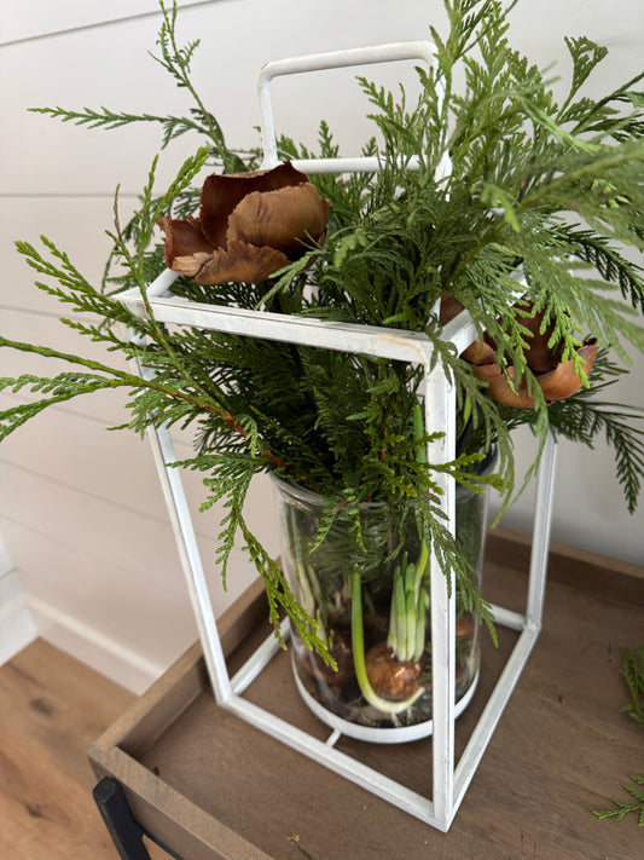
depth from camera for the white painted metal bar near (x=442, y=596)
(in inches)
That's 21.8 in.
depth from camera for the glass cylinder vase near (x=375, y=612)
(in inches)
That's 26.3 in.
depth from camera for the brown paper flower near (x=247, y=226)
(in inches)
That's 19.2 in.
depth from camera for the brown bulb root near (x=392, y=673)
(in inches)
That's 26.8 in.
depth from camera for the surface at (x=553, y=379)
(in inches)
That's 20.9 in.
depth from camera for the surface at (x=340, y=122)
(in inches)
That's 34.1 in.
